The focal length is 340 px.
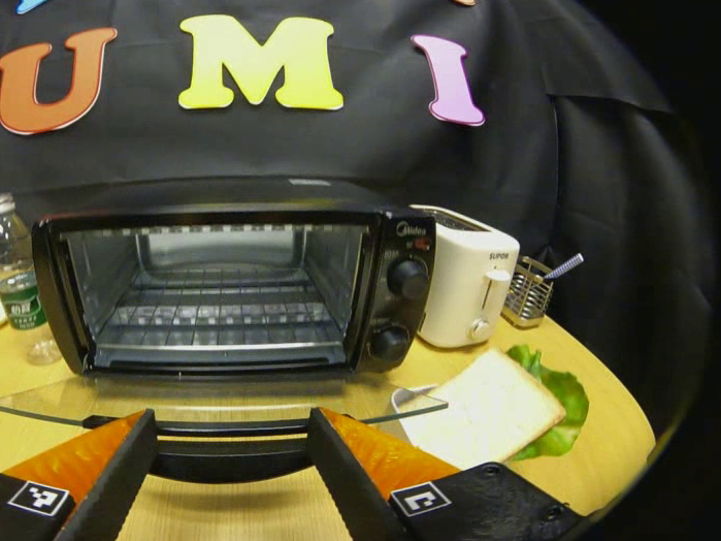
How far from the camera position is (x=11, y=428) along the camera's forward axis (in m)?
0.128

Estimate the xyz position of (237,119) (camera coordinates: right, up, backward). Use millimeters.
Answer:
(-212, 342, -554)

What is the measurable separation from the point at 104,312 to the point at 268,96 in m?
0.555

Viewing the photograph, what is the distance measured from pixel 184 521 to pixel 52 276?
231 mm

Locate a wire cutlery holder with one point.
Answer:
[529, 292]

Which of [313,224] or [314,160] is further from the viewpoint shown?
[314,160]

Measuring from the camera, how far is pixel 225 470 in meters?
0.113

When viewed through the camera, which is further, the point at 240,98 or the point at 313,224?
the point at 240,98

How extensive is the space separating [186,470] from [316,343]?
0.627ft

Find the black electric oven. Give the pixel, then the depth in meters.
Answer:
(242, 283), 0.391 meters

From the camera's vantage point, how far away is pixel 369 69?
61.9cm

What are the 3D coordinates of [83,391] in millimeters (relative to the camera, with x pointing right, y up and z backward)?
(-250, -135, -208)

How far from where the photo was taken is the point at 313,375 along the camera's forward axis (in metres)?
0.284

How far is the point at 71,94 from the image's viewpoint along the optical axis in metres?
0.380

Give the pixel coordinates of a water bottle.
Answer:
(19, 283)

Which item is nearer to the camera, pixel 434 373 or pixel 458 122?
pixel 434 373

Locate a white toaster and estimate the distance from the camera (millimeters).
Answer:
(467,288), 355 millimeters

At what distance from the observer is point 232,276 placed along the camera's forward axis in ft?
1.332

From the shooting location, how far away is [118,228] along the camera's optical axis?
17.3cm

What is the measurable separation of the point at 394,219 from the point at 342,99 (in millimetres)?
523

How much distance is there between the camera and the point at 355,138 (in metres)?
0.653
